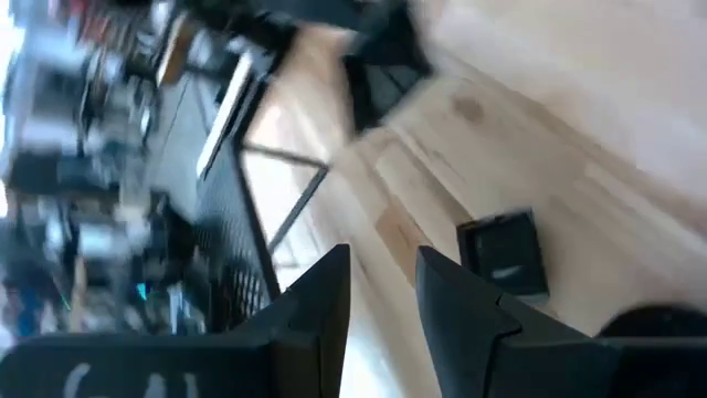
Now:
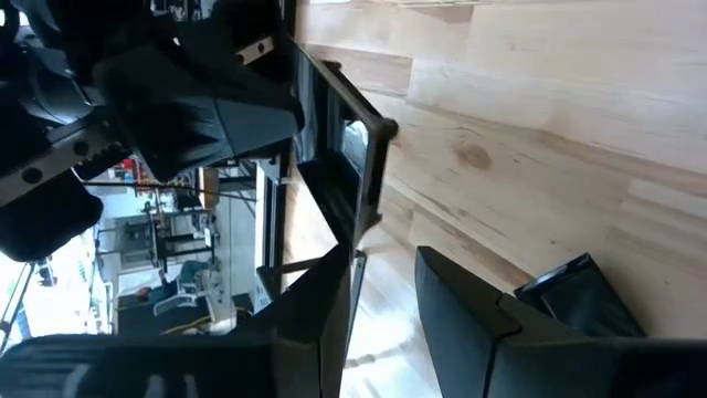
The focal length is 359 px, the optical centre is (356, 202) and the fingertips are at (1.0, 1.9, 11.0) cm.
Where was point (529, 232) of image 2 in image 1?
[487, 184]
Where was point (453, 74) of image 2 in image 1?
[479, 28]
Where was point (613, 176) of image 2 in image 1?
[575, 154]
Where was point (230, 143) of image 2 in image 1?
out of view
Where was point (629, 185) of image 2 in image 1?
[585, 166]
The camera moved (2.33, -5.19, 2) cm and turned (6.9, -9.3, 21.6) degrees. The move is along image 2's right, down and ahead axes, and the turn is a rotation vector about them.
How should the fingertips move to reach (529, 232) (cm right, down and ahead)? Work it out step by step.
Same point in image 1: (487, 184)
Lens distortion: small
With the camera's turn undone = (487, 184) rotated by (-6.9, 9.3, -21.6) degrees = (546, 165)
Shift in y = 165 - 232 = -67 px
Pixels from centre = 165 - 202 = -37 px
Depth = (focal length * move down - pixels from centre * move ahead) / shift = (359 * (-5.19) - (-37) * 2) / (-67) = (-1863.21 - (-74)) / (-67) = -1789.21 / (-67) = 26.7 cm
Right of the camera ≈ 13.0 cm
Down from the camera ≈ 2.3 cm
From the fingertips = (right, down, depth) - fingertips = (13.0, 2.3, 26.7) - (1.0, 1.9, 11.0) = (12.0, 0.4, 15.7) cm
Between the fingers? no
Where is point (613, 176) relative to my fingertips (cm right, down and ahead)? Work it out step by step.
Same point in image 1: (575, 154)
Lens distortion: small
With the camera's turn undone = (575, 154) rotated by (-6.9, 9.3, -21.6) degrees = (627, 98)
Shift in y = 98 - 176 = -78 px
Pixels from centre = 98 - 202 = -104 px
Depth = (focal length * move down - pixels from centre * move ahead) / shift = (359 * (-5.19) - (-104) * 2) / (-78) = (-1863.21 - (-208)) / (-78) = -1655.21 / (-78) = 21.2 cm
Right of the camera ≈ 15.4 cm
Down from the camera ≈ -1.6 cm
From the fingertips = (right, down, depth) - fingertips = (15.4, -1.6, 21.2) - (1.0, 1.9, 11.0) = (14.4, -3.5, 10.2) cm
Between the fingers? no
